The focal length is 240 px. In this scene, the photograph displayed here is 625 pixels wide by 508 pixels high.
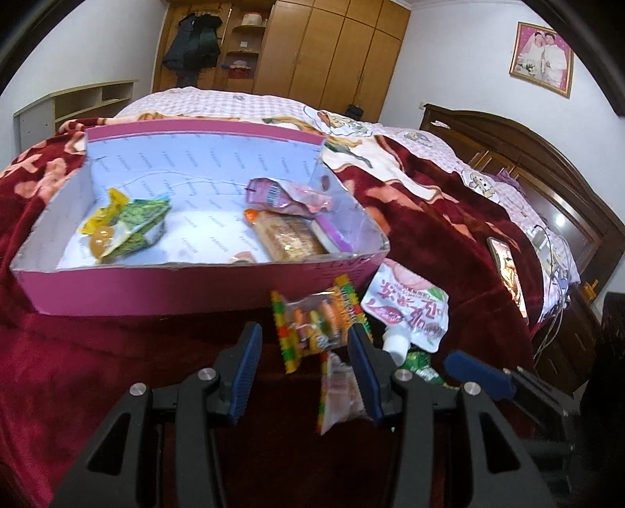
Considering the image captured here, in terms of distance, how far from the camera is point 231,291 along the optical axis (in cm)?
13.8

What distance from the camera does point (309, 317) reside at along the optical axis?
0.143m

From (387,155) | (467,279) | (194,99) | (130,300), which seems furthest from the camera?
(194,99)

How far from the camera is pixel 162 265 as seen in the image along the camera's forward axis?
0.107 metres

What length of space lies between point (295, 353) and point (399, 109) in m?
3.006

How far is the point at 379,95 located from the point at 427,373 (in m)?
3.280

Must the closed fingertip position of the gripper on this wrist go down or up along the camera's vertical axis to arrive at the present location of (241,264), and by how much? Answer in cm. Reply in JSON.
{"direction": "up", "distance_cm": 3.6}

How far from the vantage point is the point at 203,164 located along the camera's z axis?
228 mm

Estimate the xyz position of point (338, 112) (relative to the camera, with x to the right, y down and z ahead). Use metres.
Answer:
(0.448, -1.893, 2.460)

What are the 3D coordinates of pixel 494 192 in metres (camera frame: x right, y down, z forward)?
(0.915, -0.359, 0.826)

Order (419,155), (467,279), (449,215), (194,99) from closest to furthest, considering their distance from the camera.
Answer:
(467,279)
(449,215)
(194,99)
(419,155)

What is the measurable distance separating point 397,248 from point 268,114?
0.740 metres

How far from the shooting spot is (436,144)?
117.5cm

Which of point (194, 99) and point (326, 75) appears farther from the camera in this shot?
point (326, 75)

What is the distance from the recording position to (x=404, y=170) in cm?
61.7

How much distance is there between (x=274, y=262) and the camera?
0.432 ft

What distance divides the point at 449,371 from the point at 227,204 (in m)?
0.258

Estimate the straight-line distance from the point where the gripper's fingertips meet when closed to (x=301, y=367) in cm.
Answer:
2.7

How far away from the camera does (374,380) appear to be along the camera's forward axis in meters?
0.076

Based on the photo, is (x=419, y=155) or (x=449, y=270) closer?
(x=449, y=270)

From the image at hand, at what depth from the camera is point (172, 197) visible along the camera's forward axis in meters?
0.234

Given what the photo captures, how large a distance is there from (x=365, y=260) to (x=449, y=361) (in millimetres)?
92

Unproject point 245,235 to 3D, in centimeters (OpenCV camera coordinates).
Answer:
(-5.2, -2.9, 21.5)

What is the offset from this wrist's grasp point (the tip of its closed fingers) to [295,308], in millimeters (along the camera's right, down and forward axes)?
(-4, -10, 14)

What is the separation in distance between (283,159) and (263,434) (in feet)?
0.847

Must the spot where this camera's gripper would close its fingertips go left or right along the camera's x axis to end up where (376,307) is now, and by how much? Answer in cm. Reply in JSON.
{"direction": "right", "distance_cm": 5.2}

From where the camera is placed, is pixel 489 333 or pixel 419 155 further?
pixel 419 155
